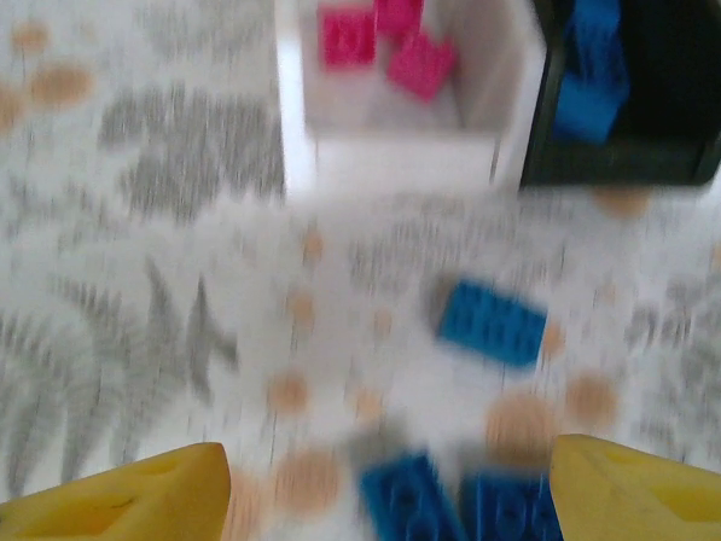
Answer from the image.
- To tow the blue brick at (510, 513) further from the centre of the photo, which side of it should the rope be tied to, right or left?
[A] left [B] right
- B
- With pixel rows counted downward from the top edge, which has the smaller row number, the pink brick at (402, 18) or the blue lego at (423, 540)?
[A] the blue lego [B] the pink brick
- B
